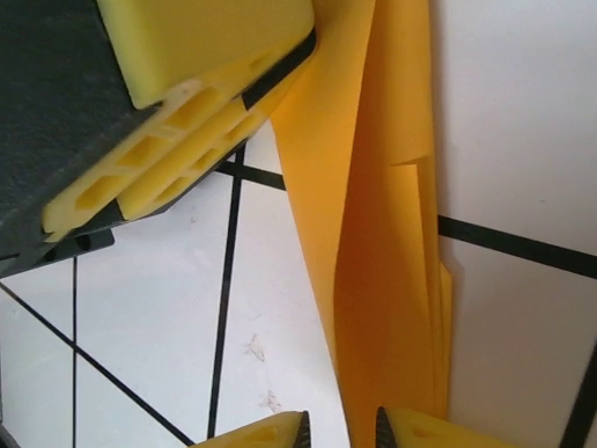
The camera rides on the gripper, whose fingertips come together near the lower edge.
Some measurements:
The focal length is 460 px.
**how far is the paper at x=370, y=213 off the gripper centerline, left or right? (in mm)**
6 to the right

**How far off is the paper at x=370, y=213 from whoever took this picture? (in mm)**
102

